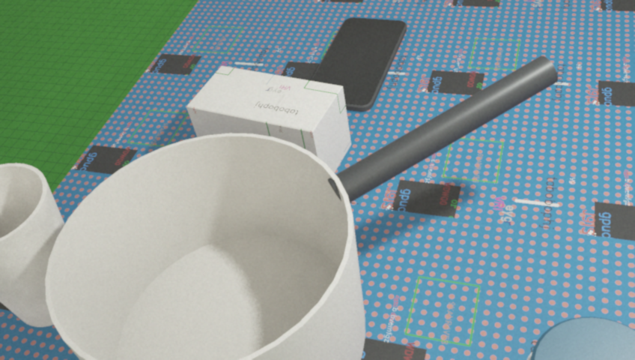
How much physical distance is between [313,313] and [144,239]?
206mm

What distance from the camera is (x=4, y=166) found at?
20.14 inches

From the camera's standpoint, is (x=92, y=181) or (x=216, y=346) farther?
(x=92, y=181)

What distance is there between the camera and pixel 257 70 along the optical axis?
29.57 inches

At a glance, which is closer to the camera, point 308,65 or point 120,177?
point 120,177

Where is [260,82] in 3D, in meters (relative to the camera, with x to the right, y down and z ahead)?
(-0.053, -0.090, 0.612)

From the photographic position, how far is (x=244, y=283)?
538mm

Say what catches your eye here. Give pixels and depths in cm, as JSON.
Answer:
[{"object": "cup", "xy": [26, 241], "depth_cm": 47.0}, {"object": "pot", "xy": [237, 244], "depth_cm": 56.8}, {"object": "phone", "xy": [361, 59], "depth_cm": 72.2}, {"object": "box", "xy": [275, 111], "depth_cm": 57.9}]

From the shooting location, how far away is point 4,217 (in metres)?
0.54

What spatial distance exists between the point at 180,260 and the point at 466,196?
250 millimetres

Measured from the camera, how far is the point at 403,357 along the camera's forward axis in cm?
47.6

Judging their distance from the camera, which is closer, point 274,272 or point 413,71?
point 274,272

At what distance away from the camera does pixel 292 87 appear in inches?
23.61

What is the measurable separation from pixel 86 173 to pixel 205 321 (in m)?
0.24

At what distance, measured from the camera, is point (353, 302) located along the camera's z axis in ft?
1.41

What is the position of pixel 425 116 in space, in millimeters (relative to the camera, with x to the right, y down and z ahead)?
(106, -62, 654)

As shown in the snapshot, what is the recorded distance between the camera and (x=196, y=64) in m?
0.78

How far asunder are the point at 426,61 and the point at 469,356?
35.4 centimetres
